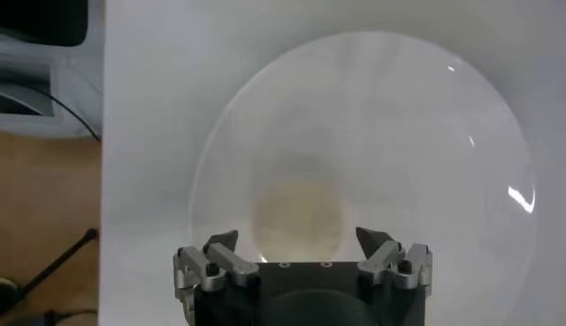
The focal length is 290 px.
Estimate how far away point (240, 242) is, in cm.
25.1
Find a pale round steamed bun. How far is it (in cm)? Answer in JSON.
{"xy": [297, 215], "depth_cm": 26.0}
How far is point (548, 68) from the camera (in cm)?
29.1
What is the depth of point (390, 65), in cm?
24.8
